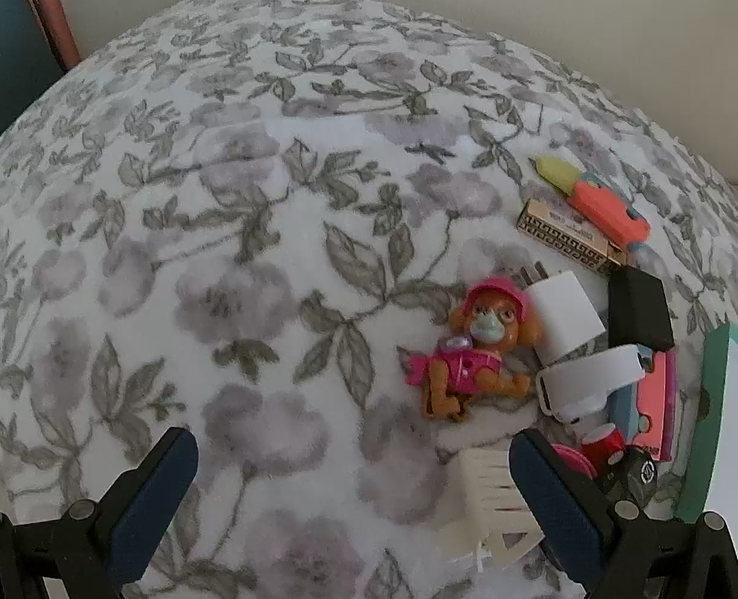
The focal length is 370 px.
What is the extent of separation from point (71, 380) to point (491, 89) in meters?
0.424

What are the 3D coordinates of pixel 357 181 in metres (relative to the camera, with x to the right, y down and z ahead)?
(-0.007, -0.080, 0.242)

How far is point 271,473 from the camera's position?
0.163 m

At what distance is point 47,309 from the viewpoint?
193mm

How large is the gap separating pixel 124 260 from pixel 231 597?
0.715 ft

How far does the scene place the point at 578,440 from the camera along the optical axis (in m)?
0.176

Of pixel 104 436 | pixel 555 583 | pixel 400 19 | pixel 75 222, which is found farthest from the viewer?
pixel 400 19

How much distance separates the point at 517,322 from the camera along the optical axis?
0.173 m

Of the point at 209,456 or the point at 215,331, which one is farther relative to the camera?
the point at 215,331

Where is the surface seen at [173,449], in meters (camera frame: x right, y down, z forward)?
(-0.053, 0.041, 0.085)

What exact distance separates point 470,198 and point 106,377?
0.859 ft

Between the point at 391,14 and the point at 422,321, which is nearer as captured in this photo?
the point at 422,321

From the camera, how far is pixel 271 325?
0.644ft

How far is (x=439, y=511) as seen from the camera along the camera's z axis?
0.521 feet

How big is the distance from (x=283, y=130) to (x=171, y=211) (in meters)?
0.104

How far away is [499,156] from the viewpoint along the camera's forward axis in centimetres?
26.4

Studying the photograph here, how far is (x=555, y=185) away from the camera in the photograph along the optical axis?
250mm

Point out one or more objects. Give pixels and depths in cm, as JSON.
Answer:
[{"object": "cream plug", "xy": [491, 508], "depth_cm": 12.2}]
